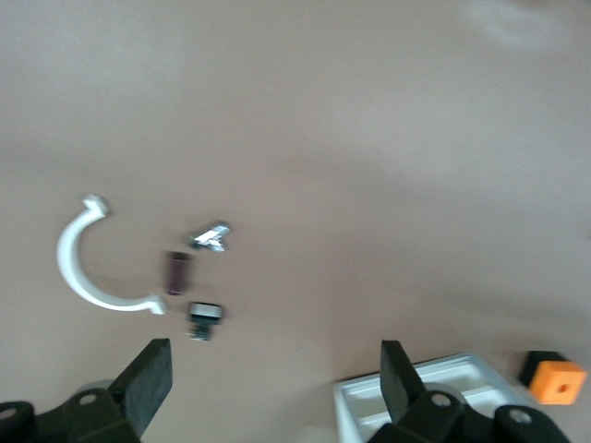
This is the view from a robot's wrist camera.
How far is the white curved clamp near <67, 278> away from the surface at <54, 255> in millimeters? Return JSON.
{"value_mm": 40}
depth of the white curved clamp near <67, 278>
In millimeters, please. Return JSON.
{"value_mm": 513}
Checking: how far is the surface at <291, 363> from my camera right now in millimeters? Return JSON.
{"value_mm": 645}
Which has the larger depth value, the surface at <465, 381> or the surface at <54, 255>? Return JSON.
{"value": "surface at <465, 381>"}
Can you tell me which is farther away, the surface at <98, 205> or the surface at <464, 197>? Return JSON.
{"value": "surface at <464, 197>"}
